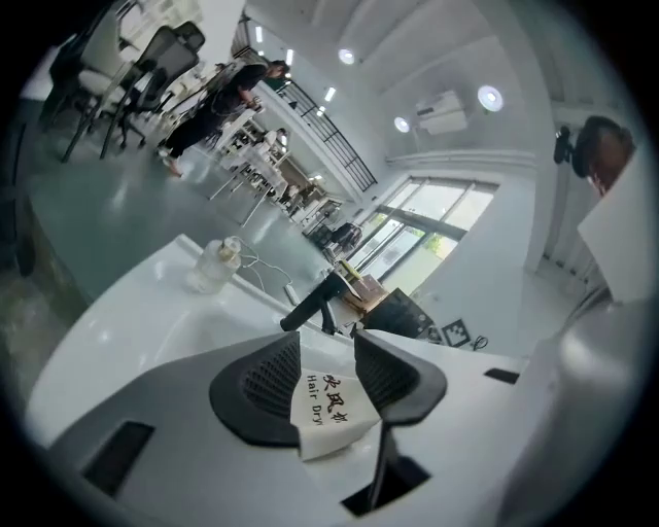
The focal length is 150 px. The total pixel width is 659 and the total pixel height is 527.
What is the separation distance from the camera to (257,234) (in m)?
1.936

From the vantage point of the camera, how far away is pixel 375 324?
1.661m

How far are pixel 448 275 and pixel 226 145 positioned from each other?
697.7 centimetres

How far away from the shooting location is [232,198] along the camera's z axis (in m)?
2.063

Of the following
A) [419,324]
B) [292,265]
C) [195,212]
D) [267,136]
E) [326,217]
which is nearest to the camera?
[195,212]

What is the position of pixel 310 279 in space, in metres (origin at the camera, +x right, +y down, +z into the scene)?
(-0.229, 0.311, 2.224)

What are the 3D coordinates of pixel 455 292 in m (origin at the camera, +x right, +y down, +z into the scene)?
(1.895, 0.512, 1.862)

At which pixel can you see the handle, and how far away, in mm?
[314,304], 315 mm

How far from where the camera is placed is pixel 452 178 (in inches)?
134.63

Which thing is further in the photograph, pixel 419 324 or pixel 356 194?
pixel 356 194

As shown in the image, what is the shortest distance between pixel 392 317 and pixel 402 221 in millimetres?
3158

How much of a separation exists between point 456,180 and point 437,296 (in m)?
3.621

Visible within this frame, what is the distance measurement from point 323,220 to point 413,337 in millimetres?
4844

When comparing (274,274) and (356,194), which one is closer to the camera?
(274,274)

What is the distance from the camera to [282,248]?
2284mm

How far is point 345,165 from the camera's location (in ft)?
17.305

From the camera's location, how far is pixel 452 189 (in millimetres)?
3336

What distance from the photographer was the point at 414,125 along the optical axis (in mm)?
3520

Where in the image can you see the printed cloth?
(327, 405)
